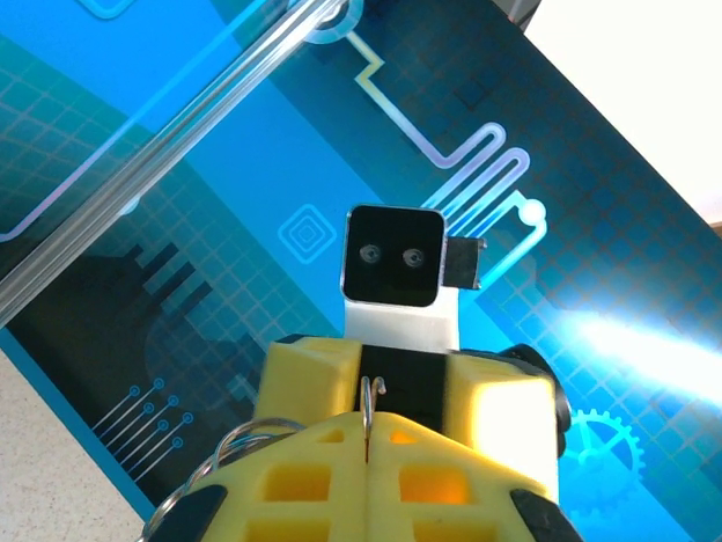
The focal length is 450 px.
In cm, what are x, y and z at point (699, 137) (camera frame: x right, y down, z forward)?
(206.1, -81.4, 271.4)

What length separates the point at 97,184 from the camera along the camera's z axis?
0.699 meters

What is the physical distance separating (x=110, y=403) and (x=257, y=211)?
400mm

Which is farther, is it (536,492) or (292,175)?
(292,175)

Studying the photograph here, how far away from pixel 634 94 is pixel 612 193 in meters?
2.540

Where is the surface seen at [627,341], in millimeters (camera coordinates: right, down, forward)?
(403, 106, 675)

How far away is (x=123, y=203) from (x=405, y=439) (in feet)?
2.520

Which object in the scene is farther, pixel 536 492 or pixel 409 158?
pixel 409 158

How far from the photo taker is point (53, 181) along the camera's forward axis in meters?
0.626

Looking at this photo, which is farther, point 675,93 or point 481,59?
point 675,93

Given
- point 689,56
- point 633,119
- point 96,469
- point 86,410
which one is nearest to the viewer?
point 96,469

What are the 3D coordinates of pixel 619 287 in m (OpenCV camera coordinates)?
(0.392, 0.025, 0.677)

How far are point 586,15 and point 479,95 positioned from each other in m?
2.332

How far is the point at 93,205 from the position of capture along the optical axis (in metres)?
0.713

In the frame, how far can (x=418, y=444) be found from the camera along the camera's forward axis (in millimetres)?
76

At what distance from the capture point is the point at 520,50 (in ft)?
2.274

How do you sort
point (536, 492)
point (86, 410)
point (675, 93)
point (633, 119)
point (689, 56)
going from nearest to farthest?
point (536, 492) < point (86, 410) < point (689, 56) < point (675, 93) < point (633, 119)

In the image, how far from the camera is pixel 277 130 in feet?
2.368

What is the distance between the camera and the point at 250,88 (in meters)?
0.721

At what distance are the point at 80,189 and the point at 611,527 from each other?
0.954 m

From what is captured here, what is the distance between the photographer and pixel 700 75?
247.3 centimetres

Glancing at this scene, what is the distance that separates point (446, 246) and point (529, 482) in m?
0.134

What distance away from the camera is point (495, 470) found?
67 millimetres
